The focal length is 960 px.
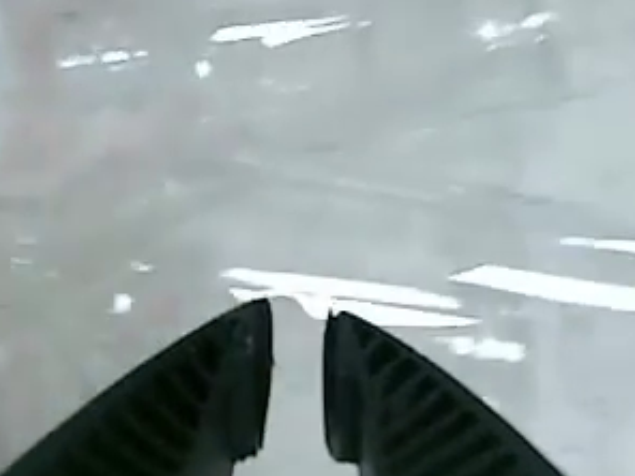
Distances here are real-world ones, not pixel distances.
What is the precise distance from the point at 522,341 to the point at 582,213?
0.108 feet

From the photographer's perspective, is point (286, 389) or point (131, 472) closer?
point (131, 472)

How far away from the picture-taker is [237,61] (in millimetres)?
197

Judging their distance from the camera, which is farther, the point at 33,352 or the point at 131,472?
the point at 33,352

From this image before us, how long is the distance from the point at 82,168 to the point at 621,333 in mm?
111

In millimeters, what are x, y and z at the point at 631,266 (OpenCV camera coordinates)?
(66, 6, 201)

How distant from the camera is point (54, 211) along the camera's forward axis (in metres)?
0.179

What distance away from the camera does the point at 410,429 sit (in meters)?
0.111

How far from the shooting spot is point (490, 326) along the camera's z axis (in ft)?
0.625

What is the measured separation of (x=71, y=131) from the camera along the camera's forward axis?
18.5cm

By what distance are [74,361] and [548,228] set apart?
3.88 inches

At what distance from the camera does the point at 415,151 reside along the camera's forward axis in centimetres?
20.2

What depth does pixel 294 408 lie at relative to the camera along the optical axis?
0.177m

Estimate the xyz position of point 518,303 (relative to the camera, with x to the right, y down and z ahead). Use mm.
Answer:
(40, 13, 194)

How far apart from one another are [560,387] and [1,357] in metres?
0.104

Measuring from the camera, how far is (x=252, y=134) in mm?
195

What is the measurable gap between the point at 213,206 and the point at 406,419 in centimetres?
8.5

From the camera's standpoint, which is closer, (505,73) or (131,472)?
(131,472)

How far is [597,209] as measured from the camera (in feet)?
0.673

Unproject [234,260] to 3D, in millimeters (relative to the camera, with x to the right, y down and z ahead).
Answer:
(-16, 4, 185)
